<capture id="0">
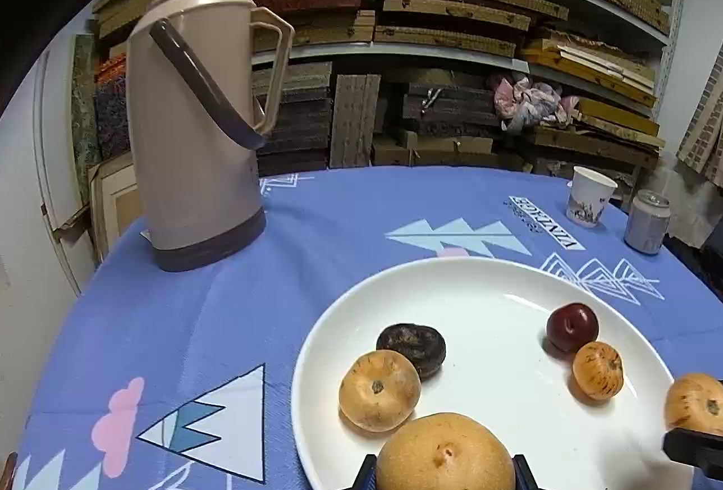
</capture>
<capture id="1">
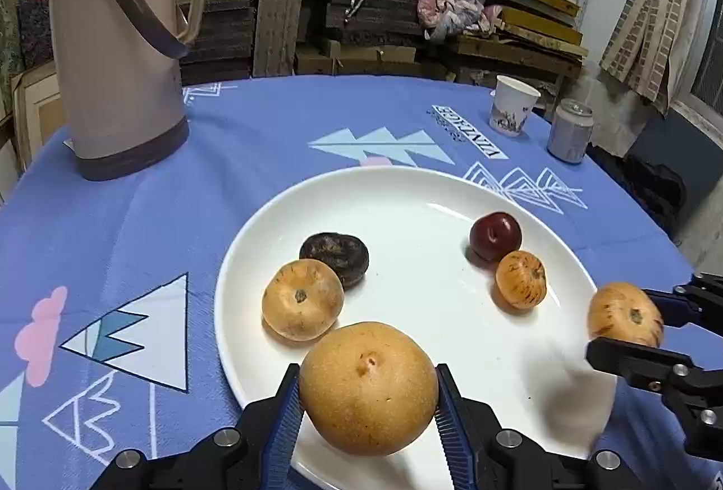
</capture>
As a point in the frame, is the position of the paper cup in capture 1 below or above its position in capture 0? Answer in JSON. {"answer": "above"}
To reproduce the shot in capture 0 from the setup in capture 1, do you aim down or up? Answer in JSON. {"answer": "up"}
